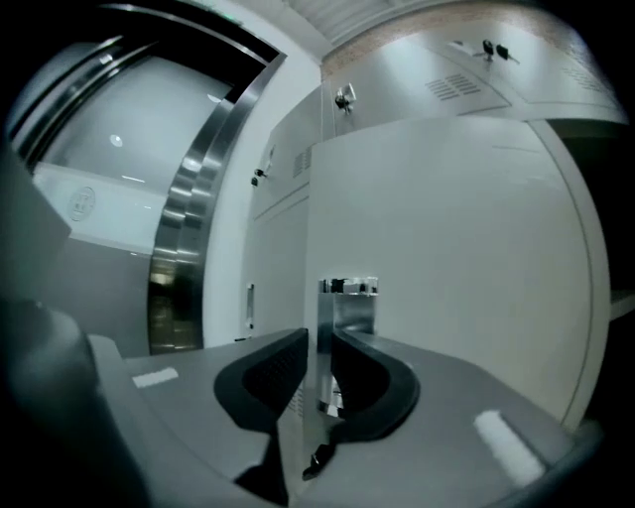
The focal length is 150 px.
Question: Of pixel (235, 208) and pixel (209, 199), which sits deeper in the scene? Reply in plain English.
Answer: Pixel (235, 208), it's more distant.

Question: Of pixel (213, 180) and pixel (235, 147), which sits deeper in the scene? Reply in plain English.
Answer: Pixel (235, 147), it's more distant.

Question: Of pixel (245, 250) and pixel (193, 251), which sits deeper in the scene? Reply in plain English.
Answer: Pixel (245, 250), it's more distant.

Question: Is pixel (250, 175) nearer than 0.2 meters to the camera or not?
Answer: no

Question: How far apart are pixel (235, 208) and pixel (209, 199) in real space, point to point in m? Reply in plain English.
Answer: About 0.083 meters.

